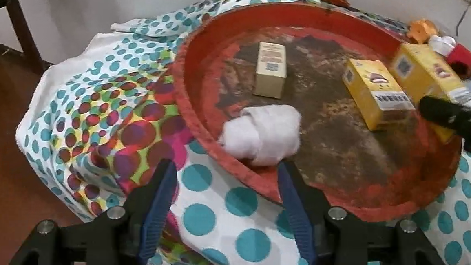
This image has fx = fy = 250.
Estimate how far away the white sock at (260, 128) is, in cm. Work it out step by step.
Real span ≈ 4.7 cm
Endpoints: (260, 106), (260, 166)
Span in the image = 166 − 106 = 60 px
Depth = focal length × real span ÷ span in the image = 250 × 4.7 ÷ 60 = 19.6 cm
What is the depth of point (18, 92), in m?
1.141
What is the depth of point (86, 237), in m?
0.065
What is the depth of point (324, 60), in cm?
31.2
